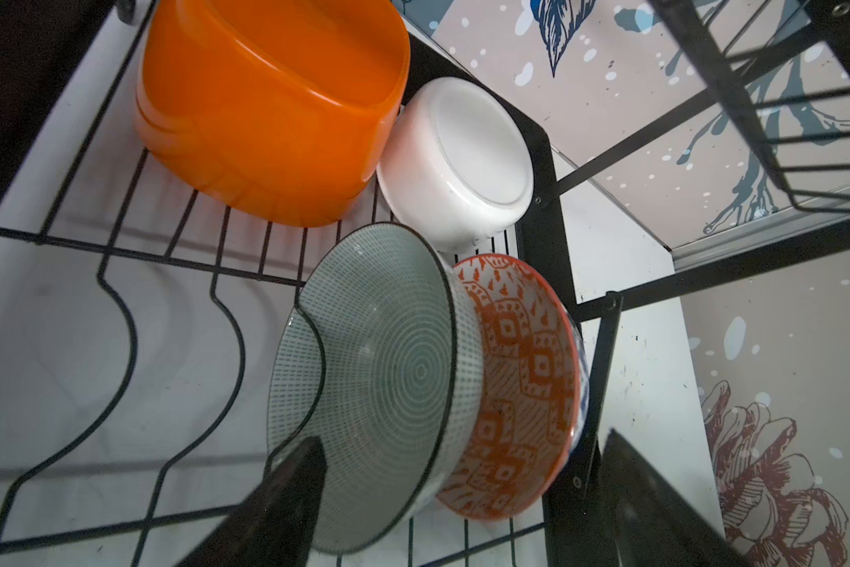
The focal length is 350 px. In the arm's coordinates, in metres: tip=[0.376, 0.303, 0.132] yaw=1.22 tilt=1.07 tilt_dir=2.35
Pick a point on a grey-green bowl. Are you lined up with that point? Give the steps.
Grey-green bowl: pixel (378, 378)
Where the gripper would land if lowered vertically: (448, 451)
Offset right in the picture ≈ 0.009 m, ignoring height (the point only appears left of the landing spot because of the viewpoint)
Offset up in the picture ≈ 0.026 m
Picture right, in the arm's axes = (cos(yaw), sin(yaw)) = (cos(1.22), sin(1.22)) = (0.344, 0.939)
Picture up, in the arm's axes = (-sin(yaw), cos(yaw)) = (-0.939, 0.344)
Move = offset right * picture right + offset up * picture up = 0.009 * (0.344, 0.939) + 0.026 * (-0.939, 0.344) = (-0.021, 0.017) m
Target = tip + move = (0.376, 0.303) + (-0.021, 0.017) = (0.355, 0.320) m
Length of the move = sqrt((-0.021)^2 + 0.017^2) = 0.027 m
Lined up (within 0.02 m)? 0.027 >= 0.02, so no
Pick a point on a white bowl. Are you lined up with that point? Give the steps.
White bowl: pixel (469, 165)
Where the gripper would land if lowered vertically: (448, 451)
Offset right in the picture ≈ 0.042 m
Offset up in the picture ≈ 0.141 m
Picture right, in the arm's axes = (cos(yaw), sin(yaw)) = (cos(1.22), sin(1.22)) = (0.344, 0.939)
Picture up, in the arm's axes = (-sin(yaw), cos(yaw)) = (-0.939, 0.344)
Move = offset right * picture right + offset up * picture up = 0.042 * (0.344, 0.939) + 0.141 * (-0.939, 0.344) = (-0.118, 0.088) m
Target = tip + move = (0.376, 0.303) + (-0.118, 0.088) = (0.258, 0.391) m
Length of the move = sqrt((-0.118)^2 + 0.088^2) = 0.147 m
Lined up (within 0.02 m)? 0.147 >= 0.02, so no
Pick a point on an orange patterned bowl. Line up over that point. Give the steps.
Orange patterned bowl: pixel (523, 378)
Where the gripper would land if lowered vertically: (448, 451)
Offset right in the picture ≈ 0.065 m
Offset up in the picture ≈ 0.026 m
Picture right, in the arm's axes = (cos(yaw), sin(yaw)) = (cos(1.22), sin(1.22)) = (0.344, 0.939)
Picture up, in the arm's axes = (-sin(yaw), cos(yaw)) = (-0.939, 0.344)
Move = offset right * picture right + offset up * picture up = 0.065 * (0.344, 0.939) + 0.026 * (-0.939, 0.344) = (-0.002, 0.070) m
Target = tip + move = (0.376, 0.303) + (-0.002, 0.070) = (0.374, 0.373) m
Length of the move = sqrt((-0.002)^2 + 0.070^2) = 0.070 m
Lined up to begin with (within 0.02 m)? 0.070 >= 0.02, so no
